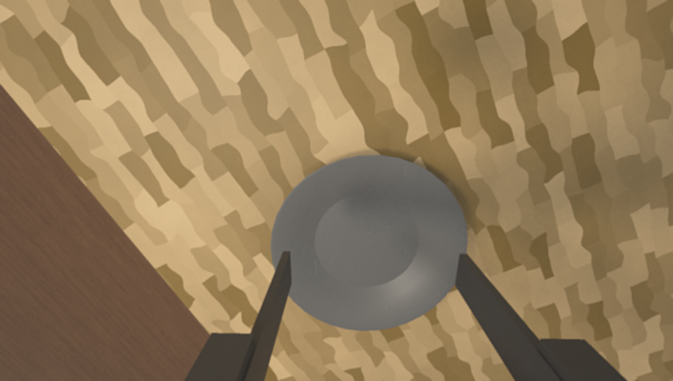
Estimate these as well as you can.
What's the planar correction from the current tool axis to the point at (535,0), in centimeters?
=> 13.0 cm to the right / 16.1 cm up
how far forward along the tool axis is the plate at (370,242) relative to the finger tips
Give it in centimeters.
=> 11.1 cm
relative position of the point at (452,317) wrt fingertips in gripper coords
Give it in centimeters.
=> 10.3 cm to the right / 13.5 cm down / 11.7 cm forward
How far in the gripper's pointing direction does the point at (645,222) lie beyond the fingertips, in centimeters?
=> 11.9 cm
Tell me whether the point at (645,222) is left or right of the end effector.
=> Right
